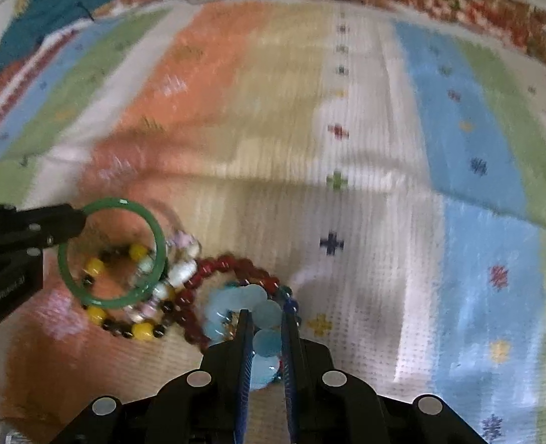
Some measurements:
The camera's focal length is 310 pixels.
### how far is it the surface at (242, 258) to the surface at (309, 125)
(Unit: cm) Roughly is fine. Write numbers in words.
fourteen centimetres

### what is distance of the surface at (311, 261) to the camera
(Unit: cm) Roughly is fine. Write numbers in words.
twenty centimetres

### Which is closest to the camera between the surface at (147, 77) and the surface at (127, 272)?
the surface at (127, 272)

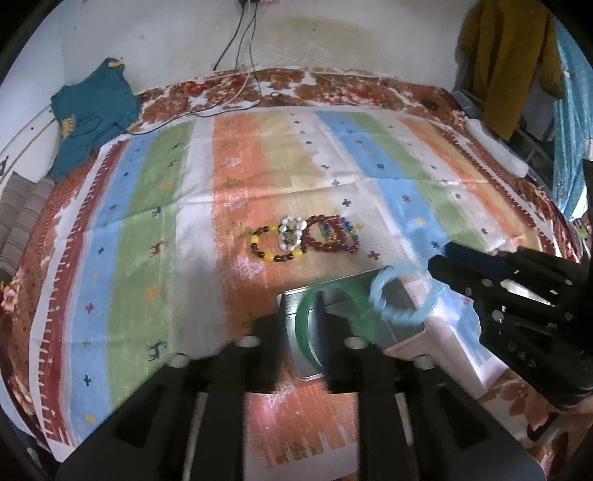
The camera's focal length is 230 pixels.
### how far is it the surface at (336, 96) to the surface at (429, 228)
(Unit: cm) Roughly is fine. Write numbers in words.
sixty-seven centimetres

### what is distance of the surface at (429, 228) to the camera
(Unit: cm) Roughly is fine. Write numbers in words.
thirty-nine centimetres

### Which is closest to the camera between the surface at (261, 396) and the surface at (336, 96)?
the surface at (261, 396)

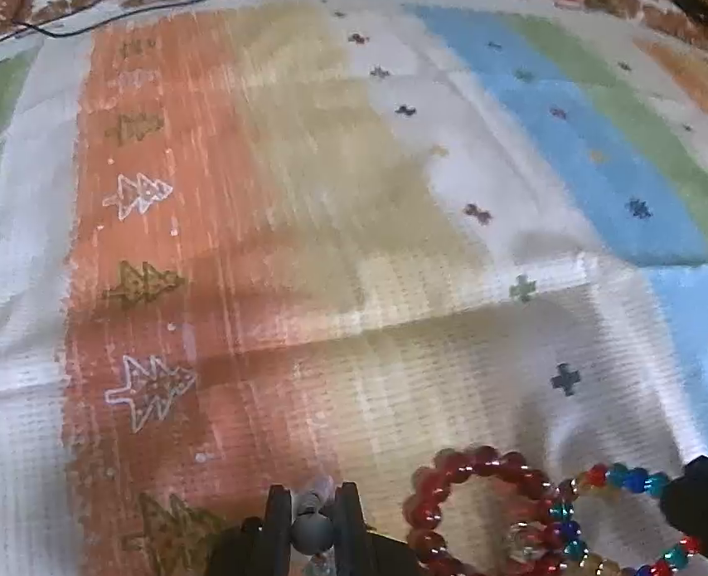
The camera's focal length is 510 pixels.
### how far is it the surface at (532, 248) to the surface at (331, 338)
(Unit: cm) Roughly is fine. Write numbers in words.
thirteen centimetres

### what is distance of the surface at (101, 0) to the camera
(Unit: cm) Roughly is fine. Write numbers in words.
forty-seven centimetres

### Which is closest to the camera between the surface at (331, 338) and the surface at (532, 248)?
the surface at (331, 338)

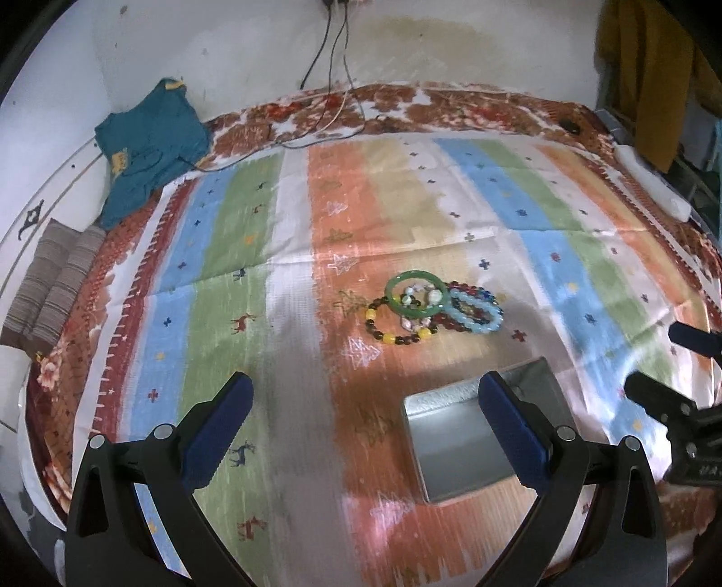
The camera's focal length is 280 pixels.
### how far is it the surface at (519, 132) to the surface at (530, 238)
(Unit: cm) Roughly is fine. Write numbers in words.
fifty-eight centimetres

### what is distance of the surface at (530, 238) to the camera
(Unit: cm) Roughly is fine. Write numbers in words.
thirty-nine centimetres

### Which is closest to the camera between the surface at (488, 220) and the surface at (566, 122)?
the surface at (488, 220)

